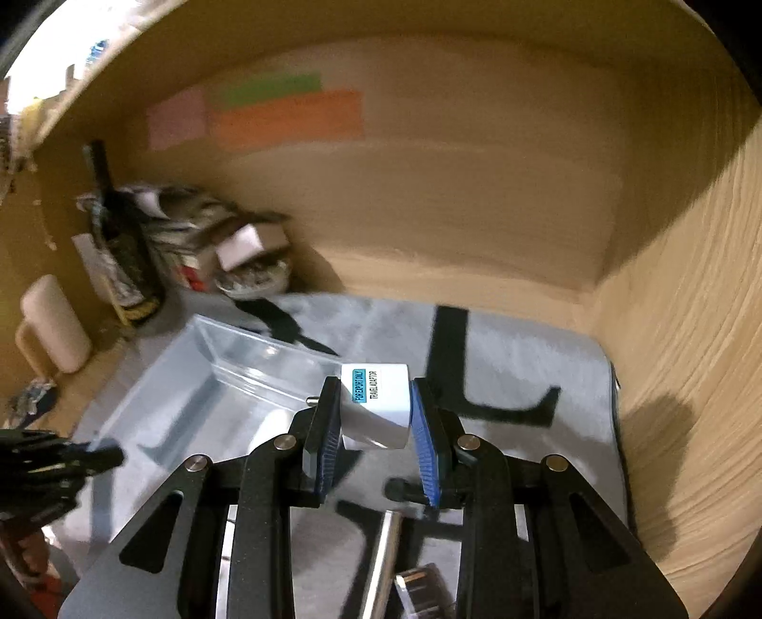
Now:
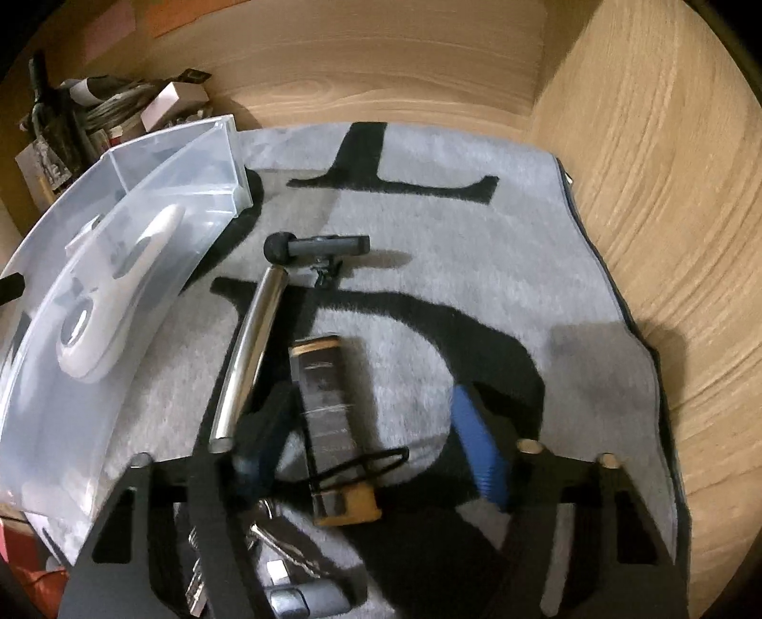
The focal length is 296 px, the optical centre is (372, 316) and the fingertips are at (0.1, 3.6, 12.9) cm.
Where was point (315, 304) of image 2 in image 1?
[421, 535]
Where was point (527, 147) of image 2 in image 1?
[588, 347]
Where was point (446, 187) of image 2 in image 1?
[519, 409]
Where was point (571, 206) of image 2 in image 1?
[614, 418]
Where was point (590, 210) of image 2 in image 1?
[628, 423]
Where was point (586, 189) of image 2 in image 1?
[629, 404]
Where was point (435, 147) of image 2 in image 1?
[512, 353]
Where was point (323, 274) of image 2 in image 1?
[427, 511]
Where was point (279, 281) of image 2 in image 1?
[399, 521]
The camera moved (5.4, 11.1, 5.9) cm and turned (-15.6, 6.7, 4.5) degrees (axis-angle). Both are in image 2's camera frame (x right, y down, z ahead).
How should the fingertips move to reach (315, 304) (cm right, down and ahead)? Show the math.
Same point in image 1: (421, 535)
Lens distortion: too large to triangulate
Estimated depth ≈ 15.0 cm
Right of the camera = (x − centre x) × depth ÷ focal length = (315 − 372) × 15.0 ÷ 296 = -2.9 cm
Down from the camera = (y − centre y) × depth ÷ focal length = (304 − 316) × 15.0 ÷ 296 = -0.6 cm
Offset = (right, down, depth) − fingertips = (-2.9, -0.6, 15.0) − (0.1, 3.6, 12.9) = (-3.0, -4.2, 2.1) cm
Would the fingertips close on that exact spot? no
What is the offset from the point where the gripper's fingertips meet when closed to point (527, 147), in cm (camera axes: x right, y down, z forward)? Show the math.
Same point in image 1: (588, 347)
Lens distortion: too large to triangulate
Estimated depth ≈ 22.0 cm
Right of the camera ≈ 14.9 cm
Down from the camera ≈ -16.2 cm
Offset = (right, down, depth) − fingertips = (14.9, -16.2, 22.0) − (0.1, 3.6, 12.9) = (14.8, -19.8, 9.1) cm
Would the fingertips close on that exact spot? no
